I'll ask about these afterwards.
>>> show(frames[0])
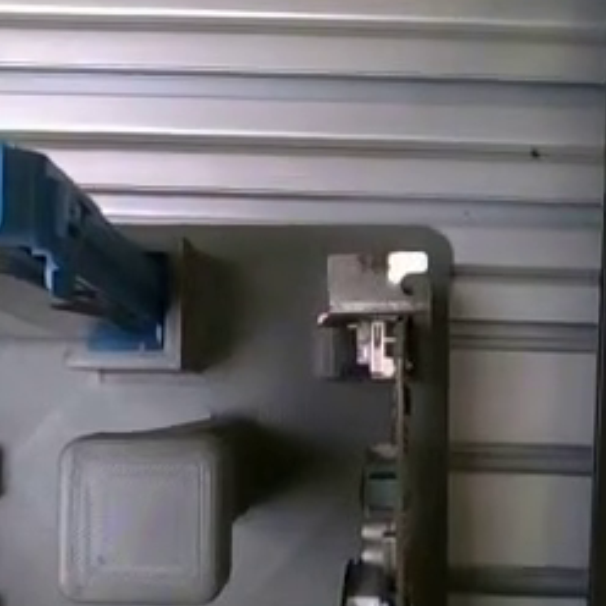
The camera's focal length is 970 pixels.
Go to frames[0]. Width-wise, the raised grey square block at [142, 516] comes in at three centimetres.
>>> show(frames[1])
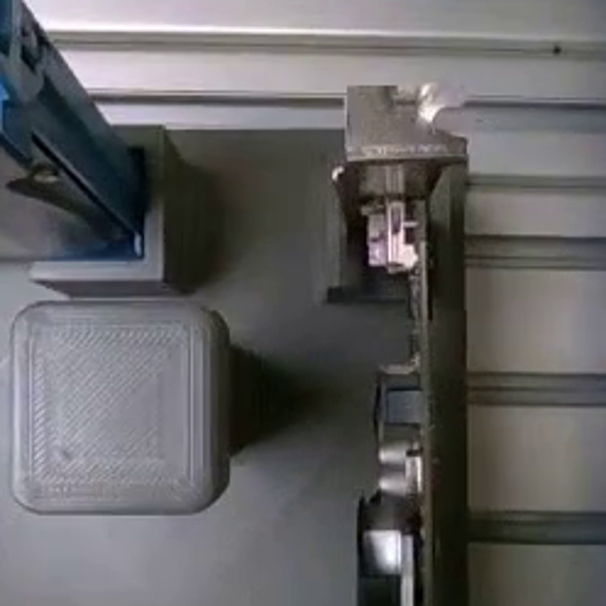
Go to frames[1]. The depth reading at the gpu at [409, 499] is nineteen centimetres.
